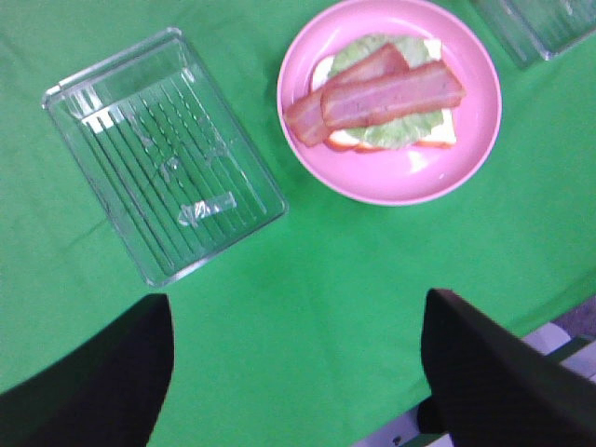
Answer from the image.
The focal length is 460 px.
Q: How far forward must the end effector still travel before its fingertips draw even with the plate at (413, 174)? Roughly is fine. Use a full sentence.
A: The along-axis distance from the fingertips to the plate works out to 32 cm.
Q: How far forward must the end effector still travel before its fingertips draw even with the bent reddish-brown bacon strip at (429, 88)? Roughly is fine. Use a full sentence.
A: The along-axis distance from the fingertips to the bent reddish-brown bacon strip at (429, 88) works out to 34 cm.
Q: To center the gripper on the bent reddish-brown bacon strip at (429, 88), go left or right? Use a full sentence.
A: For alignment with the bent reddish-brown bacon strip at (429, 88), the direction of travel is right.
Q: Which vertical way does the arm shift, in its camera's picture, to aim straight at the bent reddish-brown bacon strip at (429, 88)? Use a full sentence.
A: In image space, the end effector points at the bent reddish-brown bacon strip at (429, 88) after moving up.
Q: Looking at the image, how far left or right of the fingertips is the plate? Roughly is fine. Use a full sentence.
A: The left/right gap between the gripper fingers and the plate measures 12 cm right.
